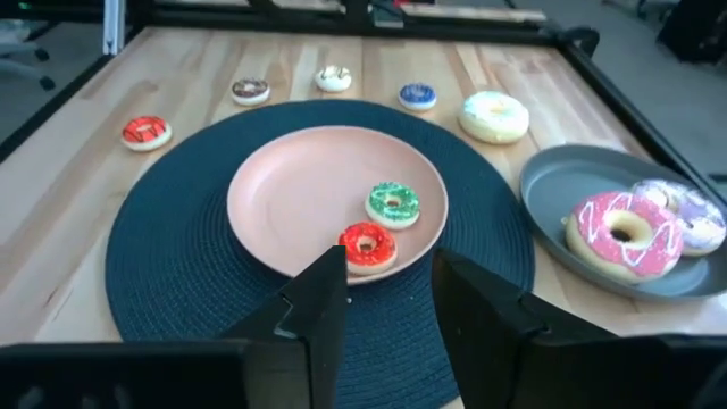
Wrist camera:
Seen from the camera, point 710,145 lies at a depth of 2064mm.
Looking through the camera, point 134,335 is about 256mm away.
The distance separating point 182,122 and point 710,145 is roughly 2731mm.
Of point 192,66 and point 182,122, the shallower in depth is point 182,122.
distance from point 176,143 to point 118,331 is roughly 222mm
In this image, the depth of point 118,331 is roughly 258mm.
